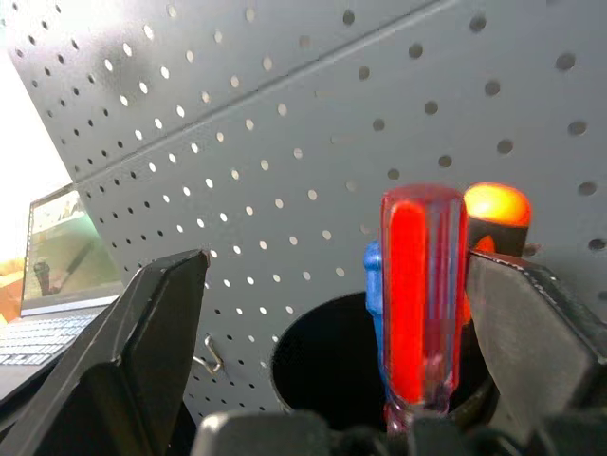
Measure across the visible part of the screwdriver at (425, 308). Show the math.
Real size ≈ 2.1 cm
Edges: (383, 308), (462, 308)
Size in the image = 462 - 383 = 79 px
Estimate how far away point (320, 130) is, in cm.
20.9
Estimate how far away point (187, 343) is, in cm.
8.6
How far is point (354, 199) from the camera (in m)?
0.214
